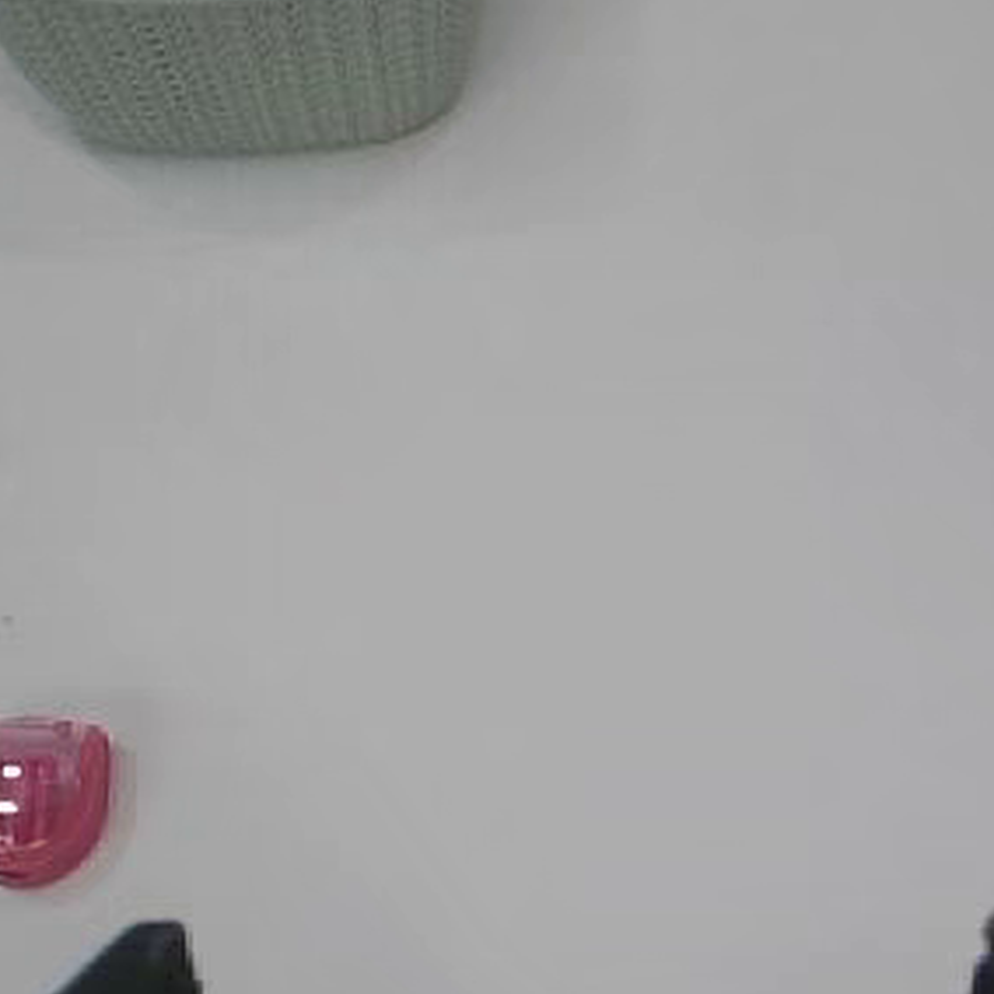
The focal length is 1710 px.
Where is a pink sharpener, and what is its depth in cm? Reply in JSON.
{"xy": [29, 778], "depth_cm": 41.4}
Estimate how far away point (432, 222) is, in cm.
50.5
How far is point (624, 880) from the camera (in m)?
0.418
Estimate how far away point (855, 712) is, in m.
0.435
